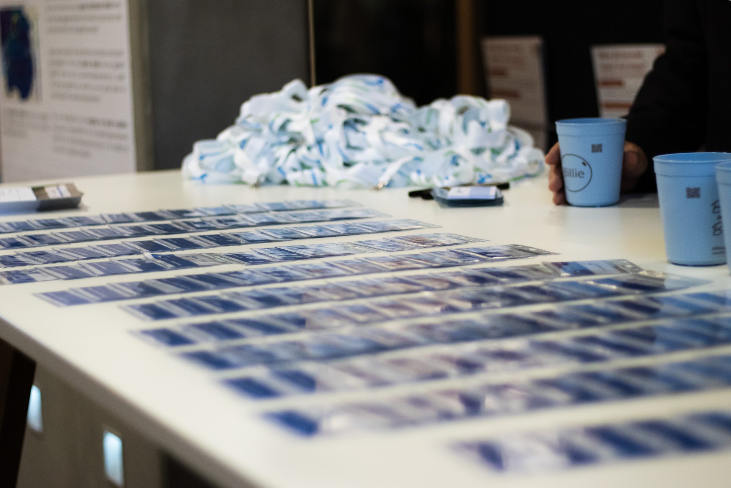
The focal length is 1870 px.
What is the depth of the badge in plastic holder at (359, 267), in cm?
207.7
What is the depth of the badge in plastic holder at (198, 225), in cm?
233.1
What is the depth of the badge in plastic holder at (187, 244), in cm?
221.6
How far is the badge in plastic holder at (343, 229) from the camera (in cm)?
227.9
